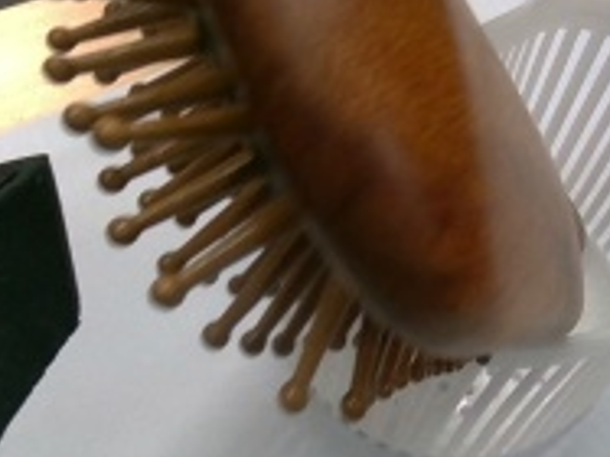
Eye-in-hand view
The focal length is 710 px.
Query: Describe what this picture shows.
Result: A brown wooden hairbrush with ball-tipped bristles is seen close up, in front of a white slotted container on a pale surface, with a dark object at the left edge.
Query: Tell me by how much the spot at (184, 236) is farther from the camera than the spot at (288, 452). Use centimetres. Just the number.
Result: 4.9
Query: the depth at the wooden hairbrush at pixel (366, 106)? Use centimetres. Just the number.
Result: 5.3
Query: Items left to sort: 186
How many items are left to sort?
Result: There are 186 items left to sort.
Query: From where this photo was taken, how far away is the spot at (27, 334)? Use centimetres. Just the number.
Result: 8.3
Query: how far away is the spot at (471, 344) from the camera in this shot
Use centimetres. Just the number.
Result: 6.2
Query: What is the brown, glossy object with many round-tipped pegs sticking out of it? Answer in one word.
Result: Hairbrush
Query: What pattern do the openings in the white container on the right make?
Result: Parallel slanted slits
